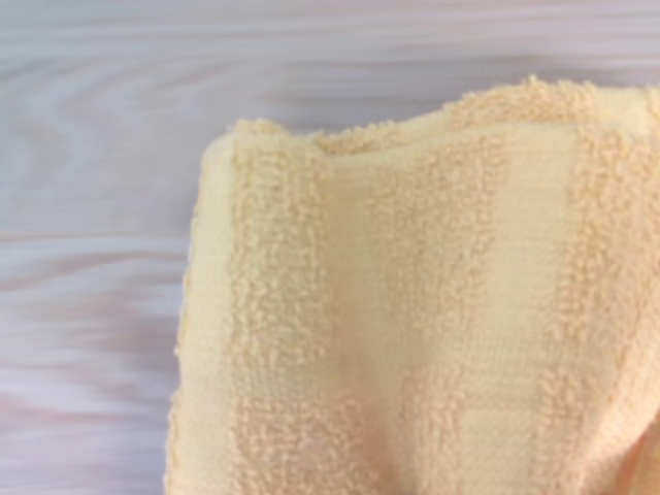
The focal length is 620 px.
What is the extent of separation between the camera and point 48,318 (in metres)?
0.146

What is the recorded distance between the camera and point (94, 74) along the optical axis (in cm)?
15.0

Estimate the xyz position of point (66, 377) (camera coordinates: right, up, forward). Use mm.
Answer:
(-63, -29, 144)

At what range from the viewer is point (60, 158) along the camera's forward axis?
0.486 feet

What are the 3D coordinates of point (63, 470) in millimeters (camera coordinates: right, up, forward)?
(-63, -50, 142)

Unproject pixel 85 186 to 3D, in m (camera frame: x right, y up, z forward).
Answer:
(-0.060, 0.015, 0.147)

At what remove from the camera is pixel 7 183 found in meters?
0.148

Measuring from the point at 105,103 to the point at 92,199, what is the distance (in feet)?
0.076

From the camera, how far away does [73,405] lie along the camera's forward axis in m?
0.143

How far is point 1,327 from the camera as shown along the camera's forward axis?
0.479 ft

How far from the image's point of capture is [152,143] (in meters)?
0.147

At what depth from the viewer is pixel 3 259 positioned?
147mm

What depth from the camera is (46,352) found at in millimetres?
145
